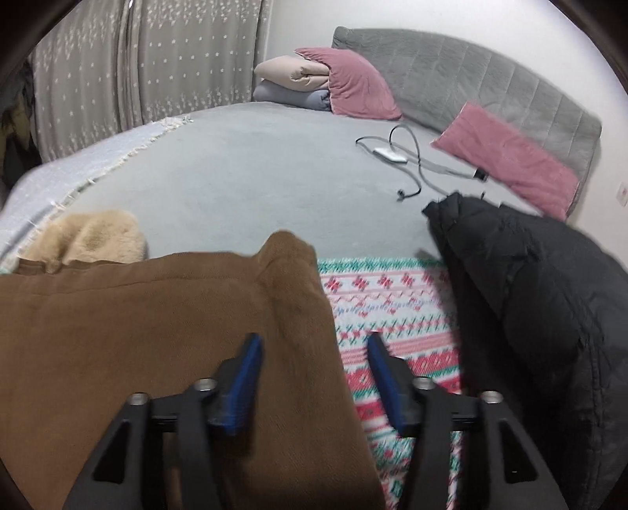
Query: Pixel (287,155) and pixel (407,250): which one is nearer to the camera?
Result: pixel (407,250)
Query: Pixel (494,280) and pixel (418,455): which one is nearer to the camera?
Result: pixel (418,455)
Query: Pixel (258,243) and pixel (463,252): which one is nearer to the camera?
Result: pixel (463,252)
